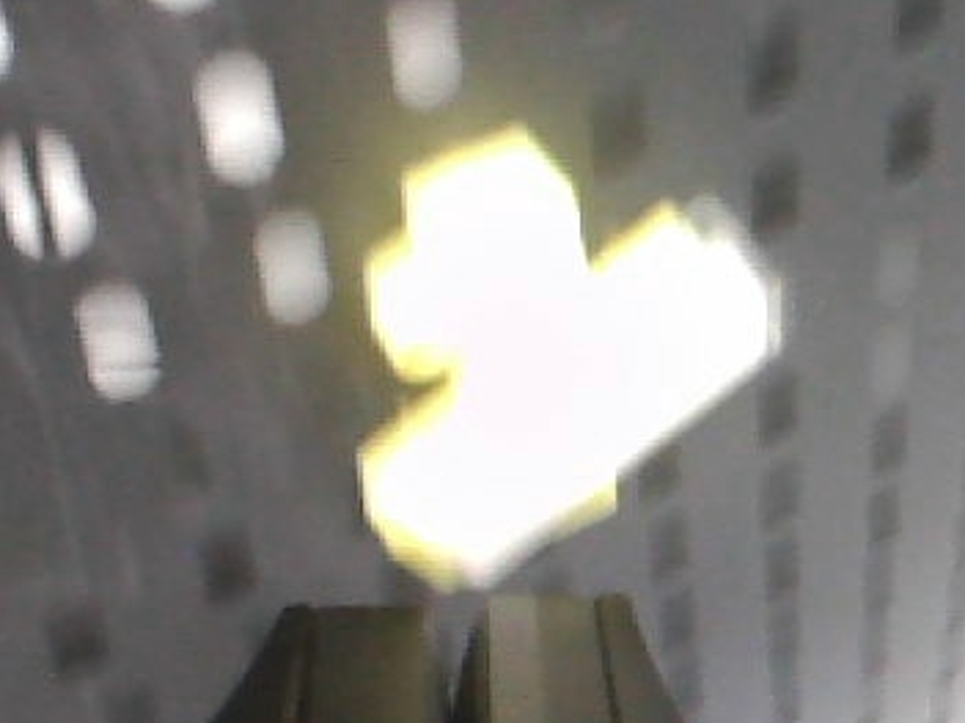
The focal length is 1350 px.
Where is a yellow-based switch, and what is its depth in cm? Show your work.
Position in the image: (540, 345)
Edges: (361, 476), (649, 212)
Size in the image = sqrt((649 - 361)**2 + (476 - 212)**2) = 391 px
Actual size ~ 4.2 cm
Depth = focal length * actual size / size in the image = 1350 * 4.2 / 391 = 14.5 cm
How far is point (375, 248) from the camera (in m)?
0.132
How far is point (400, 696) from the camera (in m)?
0.098
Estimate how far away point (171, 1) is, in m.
0.110
